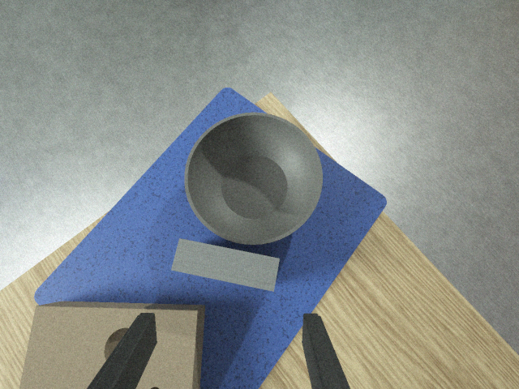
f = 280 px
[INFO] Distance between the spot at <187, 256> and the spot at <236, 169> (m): 0.146
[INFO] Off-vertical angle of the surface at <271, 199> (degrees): 90
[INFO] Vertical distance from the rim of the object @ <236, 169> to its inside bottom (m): 0.051
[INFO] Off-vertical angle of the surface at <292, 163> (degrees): 51
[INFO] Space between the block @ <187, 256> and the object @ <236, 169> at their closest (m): 0.008
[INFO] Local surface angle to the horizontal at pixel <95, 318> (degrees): 0
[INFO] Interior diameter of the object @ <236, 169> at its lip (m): 0.156
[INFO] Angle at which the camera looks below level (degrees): 76
